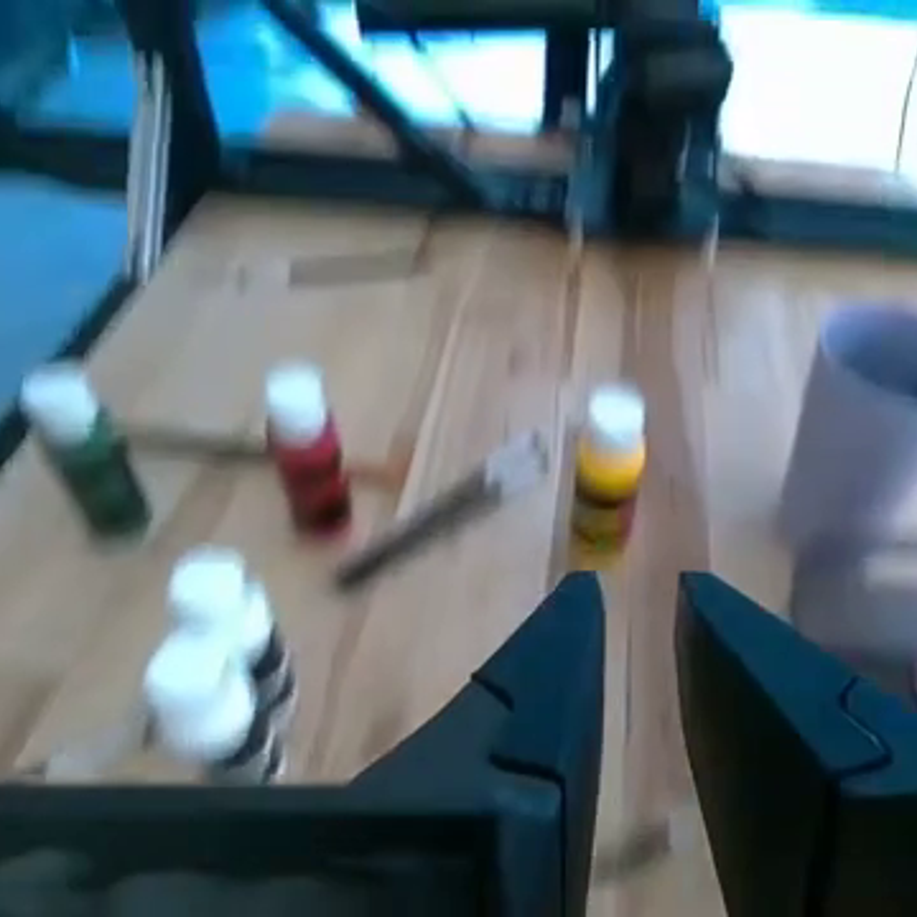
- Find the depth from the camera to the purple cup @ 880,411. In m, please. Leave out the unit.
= 0.356
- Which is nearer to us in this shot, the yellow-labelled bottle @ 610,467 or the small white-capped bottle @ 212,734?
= small white-capped bottle
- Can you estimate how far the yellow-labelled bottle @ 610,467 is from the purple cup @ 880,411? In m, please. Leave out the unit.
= 0.122
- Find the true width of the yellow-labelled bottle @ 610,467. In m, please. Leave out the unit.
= 0.033
